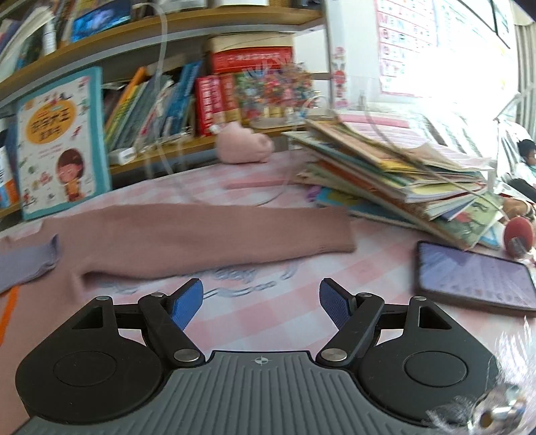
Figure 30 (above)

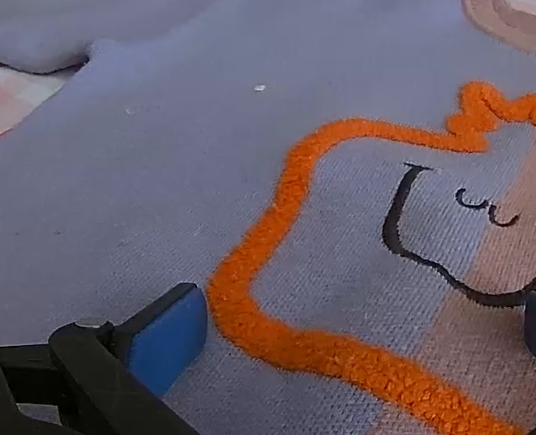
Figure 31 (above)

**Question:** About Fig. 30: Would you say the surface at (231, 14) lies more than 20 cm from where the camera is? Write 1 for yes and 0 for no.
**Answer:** 1

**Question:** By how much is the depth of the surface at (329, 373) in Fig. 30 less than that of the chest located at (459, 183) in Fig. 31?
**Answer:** 14.4 cm

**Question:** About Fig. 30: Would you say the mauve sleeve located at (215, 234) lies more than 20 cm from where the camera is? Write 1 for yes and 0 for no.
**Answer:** 1

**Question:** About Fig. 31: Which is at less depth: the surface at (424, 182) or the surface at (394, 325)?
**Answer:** the surface at (394, 325)

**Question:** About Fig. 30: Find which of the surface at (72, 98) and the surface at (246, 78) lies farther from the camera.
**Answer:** the surface at (246, 78)

